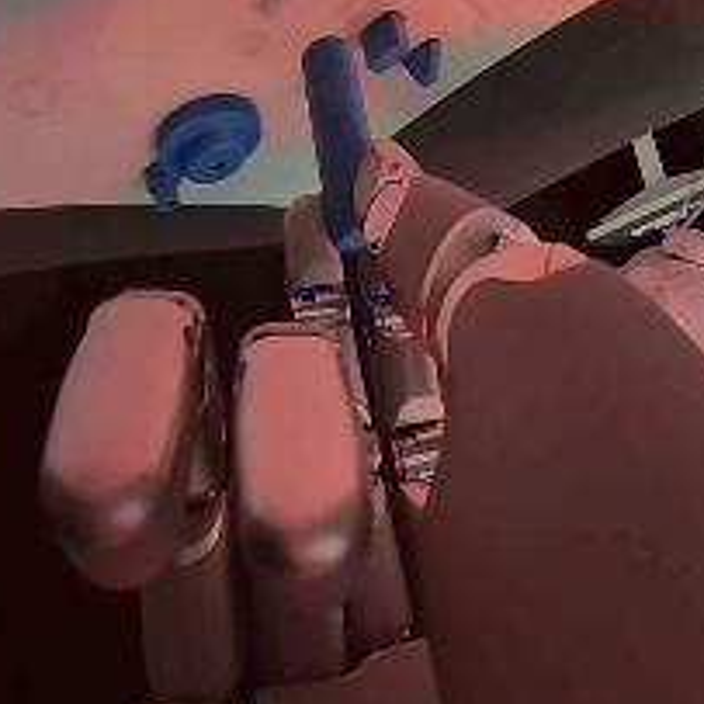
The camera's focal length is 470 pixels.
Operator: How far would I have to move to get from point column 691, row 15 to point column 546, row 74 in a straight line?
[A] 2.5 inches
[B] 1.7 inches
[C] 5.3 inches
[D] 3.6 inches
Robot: [C]
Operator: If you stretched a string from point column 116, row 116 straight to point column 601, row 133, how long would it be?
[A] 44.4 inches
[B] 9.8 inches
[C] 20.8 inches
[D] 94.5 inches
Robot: [C]
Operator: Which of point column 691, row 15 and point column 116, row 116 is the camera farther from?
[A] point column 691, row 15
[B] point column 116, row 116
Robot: [A]
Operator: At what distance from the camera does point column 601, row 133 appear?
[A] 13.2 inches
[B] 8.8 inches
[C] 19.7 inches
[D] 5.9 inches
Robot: [C]
